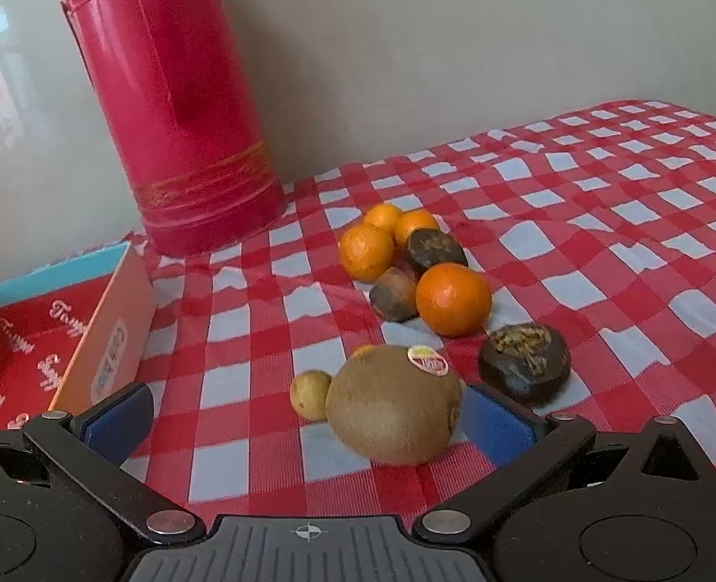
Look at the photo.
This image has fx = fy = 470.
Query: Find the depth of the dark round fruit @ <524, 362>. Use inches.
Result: Depth: 7.6 in.
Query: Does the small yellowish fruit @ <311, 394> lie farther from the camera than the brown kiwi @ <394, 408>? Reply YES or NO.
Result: YES
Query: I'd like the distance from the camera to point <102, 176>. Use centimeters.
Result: Around 49.8 cm.
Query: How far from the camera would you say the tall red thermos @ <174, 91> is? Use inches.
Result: The camera is 12.9 in from the tall red thermos @ <174, 91>.
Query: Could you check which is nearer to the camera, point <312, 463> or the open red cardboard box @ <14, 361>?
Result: Point <312, 463>, I think.
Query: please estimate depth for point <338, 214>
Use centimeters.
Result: Estimated at 41.8 cm.
